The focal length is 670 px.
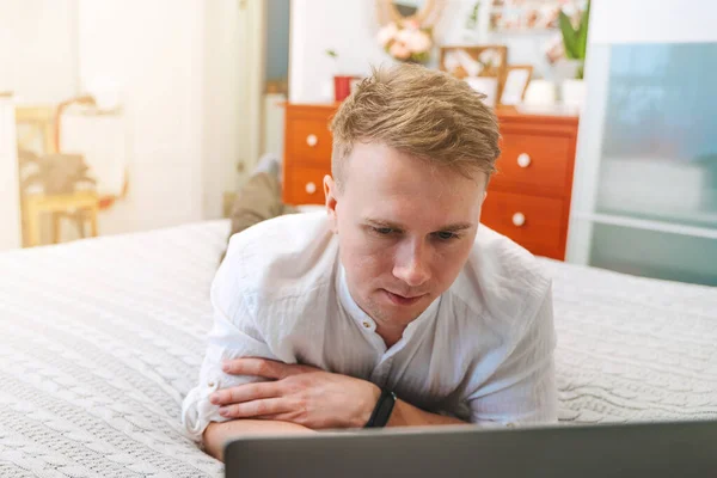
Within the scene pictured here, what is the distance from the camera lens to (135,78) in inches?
153

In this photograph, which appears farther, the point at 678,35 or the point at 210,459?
the point at 678,35

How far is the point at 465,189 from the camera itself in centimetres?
83

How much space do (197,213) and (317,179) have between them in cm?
150

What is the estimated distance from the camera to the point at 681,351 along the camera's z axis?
1.31 metres

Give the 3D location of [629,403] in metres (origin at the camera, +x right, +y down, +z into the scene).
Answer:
(0.46, 0.28, 1.14)

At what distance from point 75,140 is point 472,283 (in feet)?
10.3

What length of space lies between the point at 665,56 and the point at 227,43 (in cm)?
297

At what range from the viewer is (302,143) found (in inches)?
127

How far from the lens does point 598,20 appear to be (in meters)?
2.46

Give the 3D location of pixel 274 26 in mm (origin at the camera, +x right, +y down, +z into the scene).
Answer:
(-620, -1560, 4902)

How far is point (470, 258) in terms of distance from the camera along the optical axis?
106cm

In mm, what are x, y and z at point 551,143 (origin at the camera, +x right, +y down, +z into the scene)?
(730, -359, 2520)

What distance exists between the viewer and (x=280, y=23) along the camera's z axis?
4.95 m

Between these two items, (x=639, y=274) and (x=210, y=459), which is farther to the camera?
(x=639, y=274)

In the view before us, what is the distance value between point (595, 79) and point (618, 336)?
140 centimetres

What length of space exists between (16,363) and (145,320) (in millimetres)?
297

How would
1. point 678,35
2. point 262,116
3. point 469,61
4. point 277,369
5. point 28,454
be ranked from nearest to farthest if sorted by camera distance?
point 28,454 < point 277,369 < point 678,35 < point 469,61 < point 262,116

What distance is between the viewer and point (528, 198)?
2598 mm

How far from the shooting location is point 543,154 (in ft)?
8.34

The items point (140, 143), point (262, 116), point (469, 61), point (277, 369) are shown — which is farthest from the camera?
point (262, 116)

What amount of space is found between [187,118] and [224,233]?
7.54ft

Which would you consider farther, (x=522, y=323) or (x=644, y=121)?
(x=644, y=121)
